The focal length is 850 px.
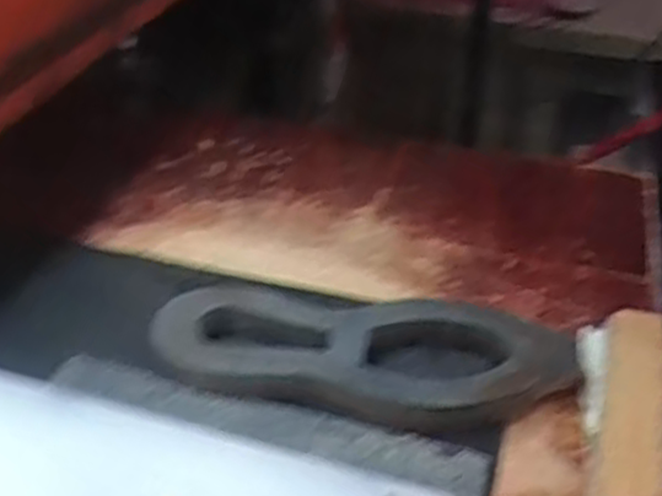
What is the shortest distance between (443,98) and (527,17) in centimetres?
40.0

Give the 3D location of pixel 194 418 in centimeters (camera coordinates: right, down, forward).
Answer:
(-7.8, 9.8, 48.7)

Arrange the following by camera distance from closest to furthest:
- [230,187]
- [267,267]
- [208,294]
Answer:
[208,294] → [267,267] → [230,187]

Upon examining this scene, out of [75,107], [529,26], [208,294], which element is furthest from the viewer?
[529,26]

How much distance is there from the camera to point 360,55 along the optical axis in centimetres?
137.1

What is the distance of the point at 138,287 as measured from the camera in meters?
0.60

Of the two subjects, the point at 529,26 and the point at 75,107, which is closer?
the point at 75,107

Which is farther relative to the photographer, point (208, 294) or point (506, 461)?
point (208, 294)

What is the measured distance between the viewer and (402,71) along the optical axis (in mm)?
1388

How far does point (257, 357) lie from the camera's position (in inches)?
19.47

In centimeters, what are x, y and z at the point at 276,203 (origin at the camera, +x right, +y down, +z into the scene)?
(-4.4, -3.7, 69.3)

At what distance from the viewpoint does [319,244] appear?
2.116 ft

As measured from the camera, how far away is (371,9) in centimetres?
132.9

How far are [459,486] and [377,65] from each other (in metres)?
1.03

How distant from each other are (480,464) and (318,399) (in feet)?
0.32

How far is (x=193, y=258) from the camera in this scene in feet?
2.04

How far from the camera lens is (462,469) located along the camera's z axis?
1.490ft

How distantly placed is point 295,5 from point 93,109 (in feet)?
0.92

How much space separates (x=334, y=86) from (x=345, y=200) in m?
0.45

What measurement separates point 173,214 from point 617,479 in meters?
0.39

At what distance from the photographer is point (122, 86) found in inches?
36.34

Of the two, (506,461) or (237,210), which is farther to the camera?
(237,210)

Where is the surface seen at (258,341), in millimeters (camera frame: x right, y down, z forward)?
(-43, 56, 508)
